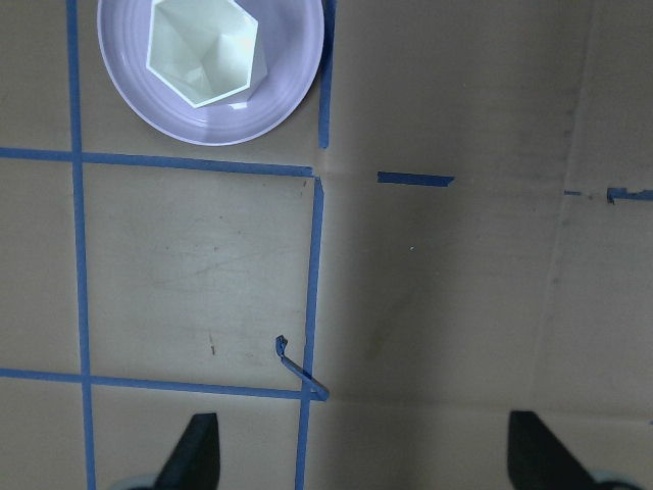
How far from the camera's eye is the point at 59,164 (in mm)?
464

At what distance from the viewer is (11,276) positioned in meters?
0.49

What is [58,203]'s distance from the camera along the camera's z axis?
473 millimetres

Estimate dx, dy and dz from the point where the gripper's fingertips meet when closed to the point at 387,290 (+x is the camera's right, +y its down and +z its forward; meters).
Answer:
(0.046, -0.011, 0.323)

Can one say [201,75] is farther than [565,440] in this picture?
No

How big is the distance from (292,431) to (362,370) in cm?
10.7

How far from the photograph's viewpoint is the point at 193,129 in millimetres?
441

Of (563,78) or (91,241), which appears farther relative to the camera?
(91,241)

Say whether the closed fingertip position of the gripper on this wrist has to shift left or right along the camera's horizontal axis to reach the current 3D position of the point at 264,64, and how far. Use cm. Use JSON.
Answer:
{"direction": "left", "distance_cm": 6.9}

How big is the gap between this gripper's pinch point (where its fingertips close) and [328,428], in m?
0.39

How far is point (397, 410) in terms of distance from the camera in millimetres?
512

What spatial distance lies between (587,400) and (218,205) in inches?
17.26

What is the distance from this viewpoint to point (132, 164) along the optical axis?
46.3cm

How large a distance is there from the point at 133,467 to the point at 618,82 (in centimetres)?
64.3

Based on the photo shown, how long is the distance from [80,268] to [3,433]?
0.22 meters

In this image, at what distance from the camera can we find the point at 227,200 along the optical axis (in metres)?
0.47

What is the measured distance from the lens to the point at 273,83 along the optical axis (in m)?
0.44

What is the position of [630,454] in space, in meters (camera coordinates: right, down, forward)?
(0.329, 0.232, 0.516)

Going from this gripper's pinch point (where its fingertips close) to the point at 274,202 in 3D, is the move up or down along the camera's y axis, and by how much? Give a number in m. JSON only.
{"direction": "up", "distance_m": 0.100}

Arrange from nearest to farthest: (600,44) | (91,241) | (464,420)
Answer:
(600,44)
(91,241)
(464,420)

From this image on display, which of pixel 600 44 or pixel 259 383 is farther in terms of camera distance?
pixel 259 383

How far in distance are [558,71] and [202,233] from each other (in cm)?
37.3

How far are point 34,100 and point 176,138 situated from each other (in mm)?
152

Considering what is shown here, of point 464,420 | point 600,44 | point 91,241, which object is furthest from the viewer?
point 464,420

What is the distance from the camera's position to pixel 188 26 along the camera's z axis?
389 mm

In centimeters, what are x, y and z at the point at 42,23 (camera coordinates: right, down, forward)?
(-26.9, -20.5, 43.7)

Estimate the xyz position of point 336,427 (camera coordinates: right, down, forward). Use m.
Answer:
(0.006, 0.201, 0.518)
